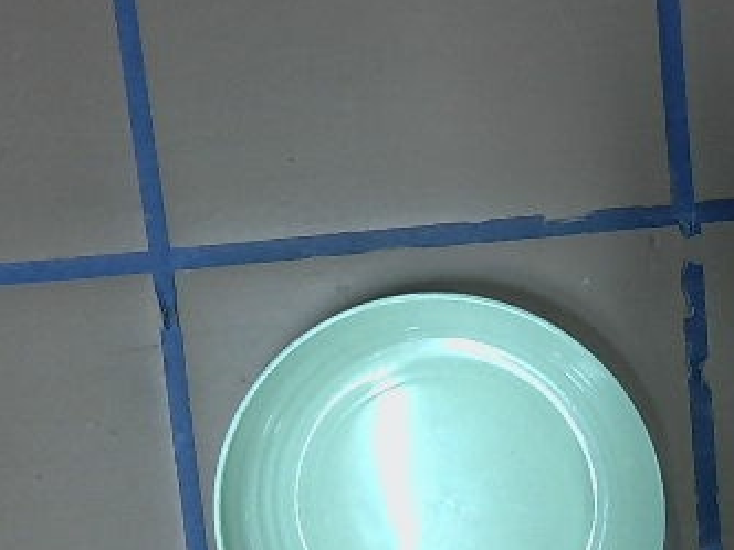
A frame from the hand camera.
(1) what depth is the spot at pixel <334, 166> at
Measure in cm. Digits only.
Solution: 47.7
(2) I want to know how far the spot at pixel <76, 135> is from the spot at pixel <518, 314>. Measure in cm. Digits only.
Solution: 21.9
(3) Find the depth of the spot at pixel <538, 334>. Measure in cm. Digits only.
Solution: 45.8
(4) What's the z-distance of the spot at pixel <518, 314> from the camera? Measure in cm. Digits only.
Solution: 45.5
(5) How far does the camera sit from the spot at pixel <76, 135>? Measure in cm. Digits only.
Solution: 49.7
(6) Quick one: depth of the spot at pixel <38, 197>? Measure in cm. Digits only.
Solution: 50.2
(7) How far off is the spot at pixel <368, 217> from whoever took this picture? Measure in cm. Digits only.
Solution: 47.6
